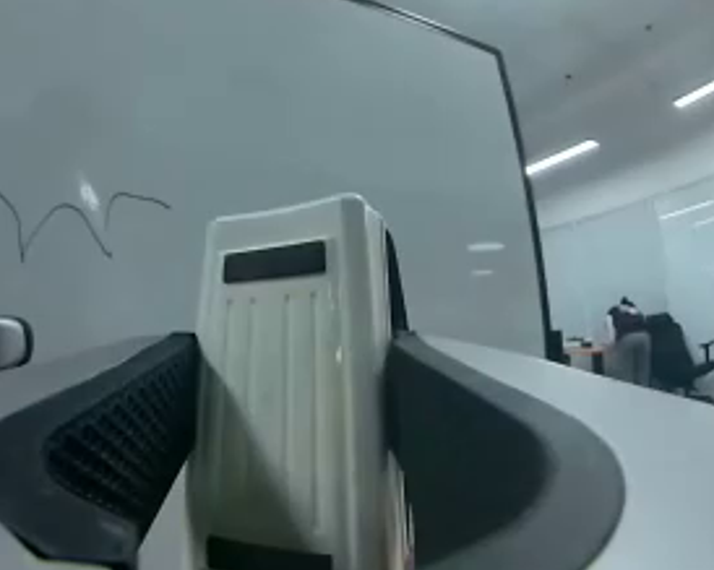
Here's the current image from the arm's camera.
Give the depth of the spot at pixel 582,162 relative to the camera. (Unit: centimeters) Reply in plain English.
Maybe 517.7 centimeters.
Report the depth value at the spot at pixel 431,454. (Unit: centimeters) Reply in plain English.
I'd say 9.3 centimeters.
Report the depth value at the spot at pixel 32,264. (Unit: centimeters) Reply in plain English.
Its depth is about 35.4 centimeters.
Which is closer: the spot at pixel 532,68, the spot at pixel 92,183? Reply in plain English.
Should be the spot at pixel 92,183.
